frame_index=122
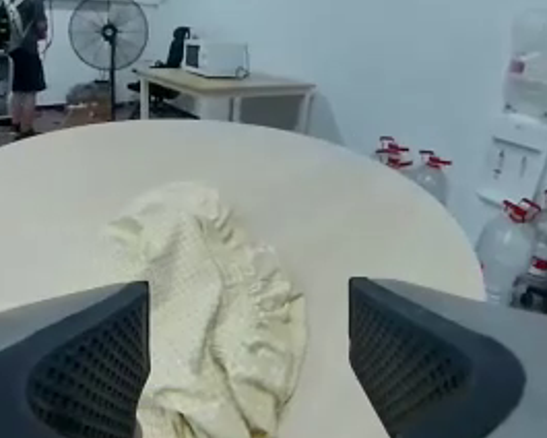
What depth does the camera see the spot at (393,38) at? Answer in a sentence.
The depth at the spot at (393,38) is 7 ft.
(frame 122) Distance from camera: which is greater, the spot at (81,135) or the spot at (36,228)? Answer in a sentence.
Comparing the spot at (81,135) with the spot at (36,228), the object at greater depth is the spot at (81,135).
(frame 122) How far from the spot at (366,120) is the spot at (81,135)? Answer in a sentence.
In the real scene, the spot at (81,135) and the spot at (366,120) are separated by 7 ft, point to point.
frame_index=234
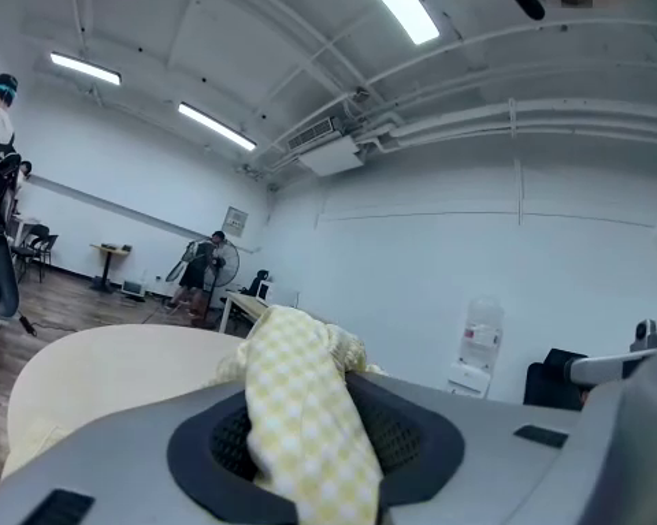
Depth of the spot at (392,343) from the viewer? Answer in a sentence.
The spot at (392,343) sits 7 ft from the camera.
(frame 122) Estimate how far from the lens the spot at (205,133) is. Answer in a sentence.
The range from the camera to the spot at (205,133) is 3 ft.
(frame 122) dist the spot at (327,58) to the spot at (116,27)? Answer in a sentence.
A straight line from the spot at (327,58) to the spot at (116,27) would be 8 ft long.
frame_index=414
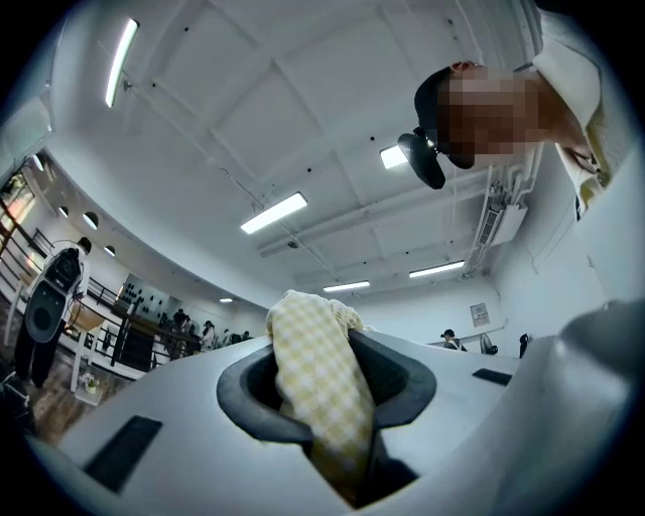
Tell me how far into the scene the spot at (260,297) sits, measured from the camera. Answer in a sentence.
The spot at (260,297) sits 14 ft from the camera.
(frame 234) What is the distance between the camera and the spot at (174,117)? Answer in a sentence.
Measured from the camera, the spot at (174,117) is 11 ft away.
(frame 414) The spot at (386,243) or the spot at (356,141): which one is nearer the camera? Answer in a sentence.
Out of the spot at (386,243) and the spot at (356,141), closest to the camera is the spot at (356,141).
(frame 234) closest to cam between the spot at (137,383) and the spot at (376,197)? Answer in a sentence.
Weighing the spot at (137,383) against the spot at (376,197) for camera distance, the nearer is the spot at (137,383).
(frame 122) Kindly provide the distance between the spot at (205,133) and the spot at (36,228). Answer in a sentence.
distance from the spot at (205,133) to the spot at (36,228) is roughly 2 ft
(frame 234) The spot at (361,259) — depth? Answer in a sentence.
Relative to the camera, the spot at (361,259) sits at a depth of 9 ft.
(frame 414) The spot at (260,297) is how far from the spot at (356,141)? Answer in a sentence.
The segment joining the spot at (356,141) and the spot at (260,297) has a length of 15 ft.
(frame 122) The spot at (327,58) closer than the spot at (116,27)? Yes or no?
Yes
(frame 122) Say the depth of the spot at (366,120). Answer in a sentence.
From where the picture was taken, the spot at (366,120) is about 8 ft away.
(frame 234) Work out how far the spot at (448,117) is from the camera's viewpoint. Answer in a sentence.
The spot at (448,117) has a depth from the camera of 6 ft.
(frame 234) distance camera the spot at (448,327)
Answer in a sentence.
The spot at (448,327) is at a depth of 6 ft.
